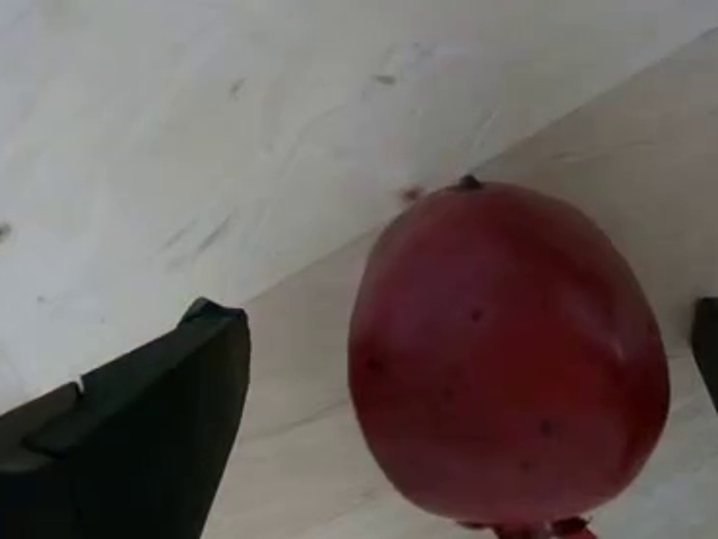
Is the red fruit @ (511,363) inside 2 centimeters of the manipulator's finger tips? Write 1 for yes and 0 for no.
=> 0
